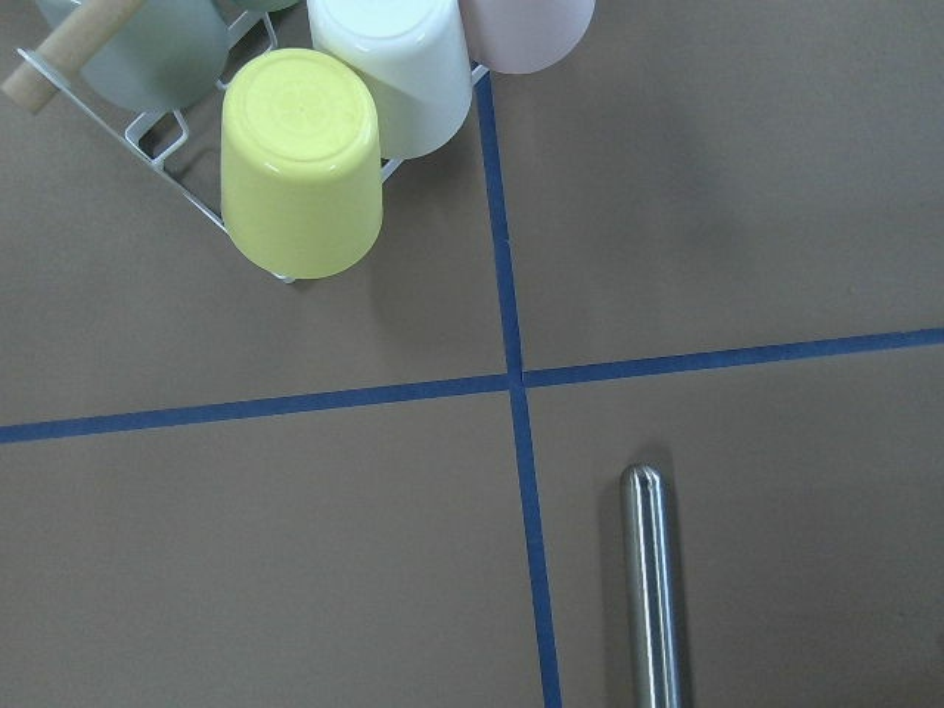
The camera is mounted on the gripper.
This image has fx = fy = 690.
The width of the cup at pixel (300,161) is 6.1 cm.
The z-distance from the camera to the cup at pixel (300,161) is 25.3 cm.
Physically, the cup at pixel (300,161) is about 9.7 cm in length.
